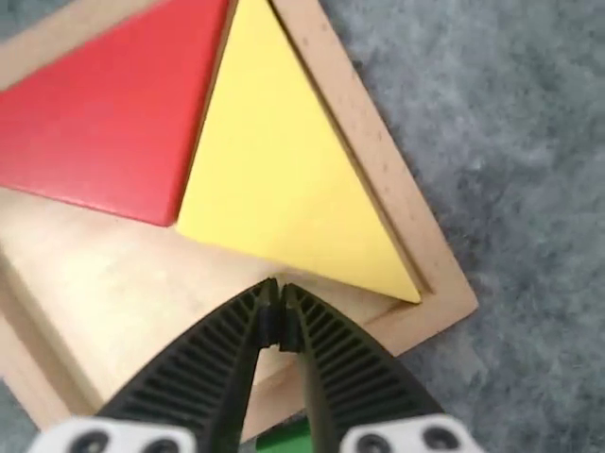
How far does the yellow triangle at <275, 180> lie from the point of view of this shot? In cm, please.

approximately 11.4 cm

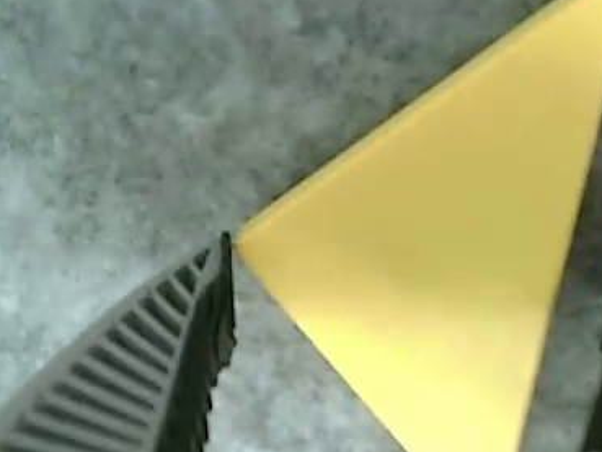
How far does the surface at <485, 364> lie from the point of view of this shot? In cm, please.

approximately 13.8 cm

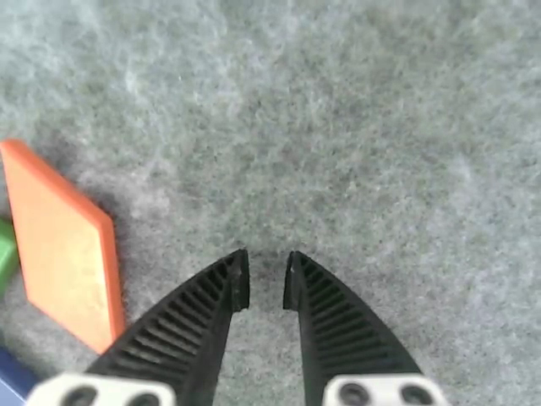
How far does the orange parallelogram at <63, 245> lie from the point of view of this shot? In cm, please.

approximately 11.0 cm

